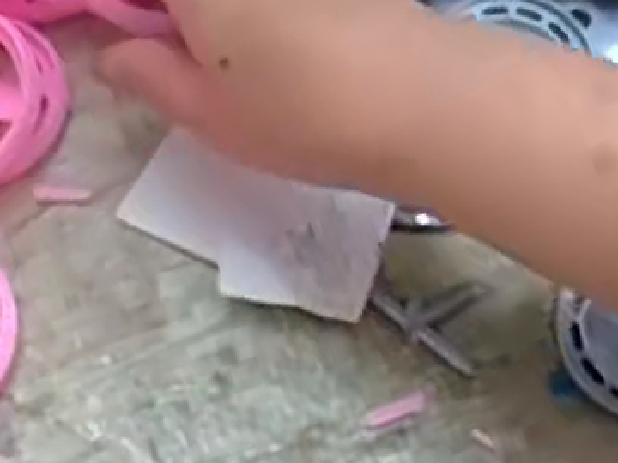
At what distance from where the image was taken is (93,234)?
40.6 centimetres

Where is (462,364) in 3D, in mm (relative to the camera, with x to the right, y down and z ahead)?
(47, 41, 388)

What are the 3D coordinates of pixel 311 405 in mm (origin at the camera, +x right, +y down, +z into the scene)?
(1, 54, 383)

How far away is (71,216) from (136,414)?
0.236 ft

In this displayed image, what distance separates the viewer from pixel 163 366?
38.9cm

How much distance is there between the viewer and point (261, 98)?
335 mm

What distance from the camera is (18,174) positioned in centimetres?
41.1

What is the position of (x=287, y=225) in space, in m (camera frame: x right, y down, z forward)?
(-0.007, -0.002, 0.402)

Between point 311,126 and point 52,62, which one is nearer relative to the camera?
point 311,126

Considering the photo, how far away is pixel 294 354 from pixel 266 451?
3.2 centimetres

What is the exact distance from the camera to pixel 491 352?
389 millimetres

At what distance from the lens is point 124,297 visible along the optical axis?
39.9 cm

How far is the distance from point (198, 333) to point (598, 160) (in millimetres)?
153

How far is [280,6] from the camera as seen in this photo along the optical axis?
1.080 ft

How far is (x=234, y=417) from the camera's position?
15.03 inches

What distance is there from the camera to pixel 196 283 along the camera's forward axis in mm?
398

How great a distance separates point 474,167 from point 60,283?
6.22 inches

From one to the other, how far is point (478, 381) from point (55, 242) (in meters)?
0.144

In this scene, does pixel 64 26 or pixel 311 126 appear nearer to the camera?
pixel 311 126
